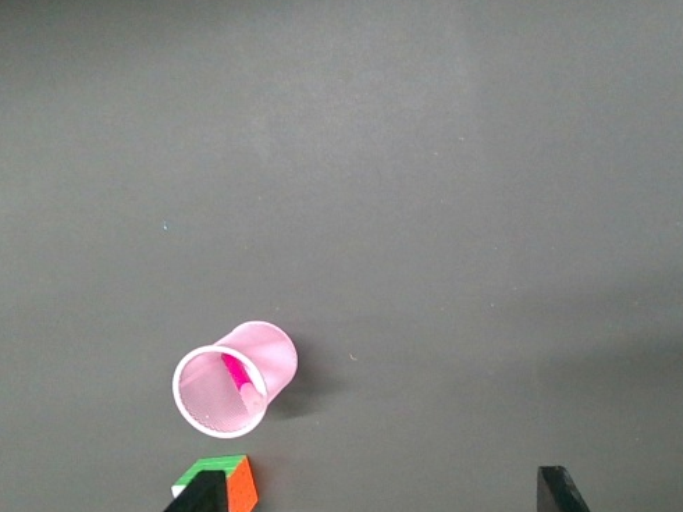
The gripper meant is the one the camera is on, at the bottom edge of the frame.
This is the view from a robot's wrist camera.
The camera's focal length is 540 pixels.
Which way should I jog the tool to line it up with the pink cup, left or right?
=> Pretty sure it's left.
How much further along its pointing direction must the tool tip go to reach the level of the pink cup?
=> Approx. 386mm.
